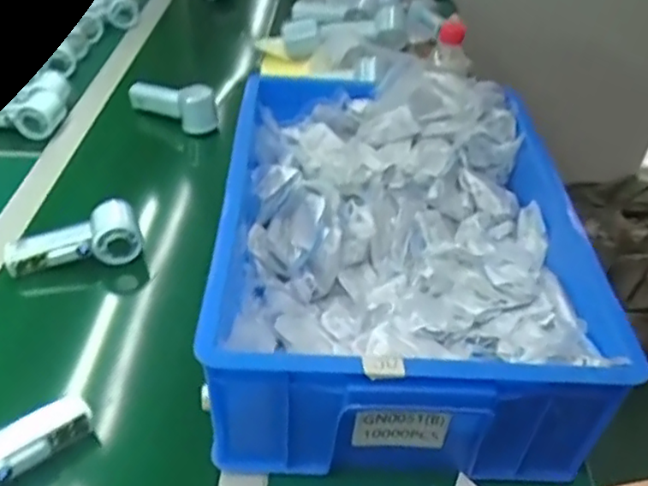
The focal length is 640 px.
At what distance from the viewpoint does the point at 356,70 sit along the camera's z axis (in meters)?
0.936

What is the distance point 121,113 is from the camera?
104.5 centimetres

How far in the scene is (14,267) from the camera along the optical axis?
0.738 metres

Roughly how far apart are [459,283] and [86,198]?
767mm

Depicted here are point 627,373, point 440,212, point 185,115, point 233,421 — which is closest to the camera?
point 627,373

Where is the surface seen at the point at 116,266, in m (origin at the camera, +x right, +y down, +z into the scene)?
(-0.253, 0.029, 0.781)

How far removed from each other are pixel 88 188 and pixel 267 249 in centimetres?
58.7

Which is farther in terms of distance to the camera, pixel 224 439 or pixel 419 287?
pixel 419 287

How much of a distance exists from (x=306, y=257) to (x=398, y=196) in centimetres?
12.8

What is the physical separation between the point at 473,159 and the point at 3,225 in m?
0.577

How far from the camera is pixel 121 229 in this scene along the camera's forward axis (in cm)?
74.6

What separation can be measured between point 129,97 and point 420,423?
0.733 metres

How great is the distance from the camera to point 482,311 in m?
0.593

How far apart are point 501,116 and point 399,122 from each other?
12.5 cm

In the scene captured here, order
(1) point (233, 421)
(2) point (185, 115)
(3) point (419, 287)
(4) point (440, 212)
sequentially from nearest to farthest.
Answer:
(1) point (233, 421) → (3) point (419, 287) → (4) point (440, 212) → (2) point (185, 115)

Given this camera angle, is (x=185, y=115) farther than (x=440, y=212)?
Yes

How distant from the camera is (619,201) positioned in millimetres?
2126

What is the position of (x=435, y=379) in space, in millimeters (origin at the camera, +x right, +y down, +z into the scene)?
(82, 100, 470)

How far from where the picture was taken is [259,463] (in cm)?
56.7

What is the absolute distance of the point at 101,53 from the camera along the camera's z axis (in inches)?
47.58

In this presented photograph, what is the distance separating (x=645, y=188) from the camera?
2136 millimetres

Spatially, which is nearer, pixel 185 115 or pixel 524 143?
pixel 524 143

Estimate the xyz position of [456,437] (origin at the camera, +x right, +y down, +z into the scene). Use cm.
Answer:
(11.7, 17.1, 56.4)
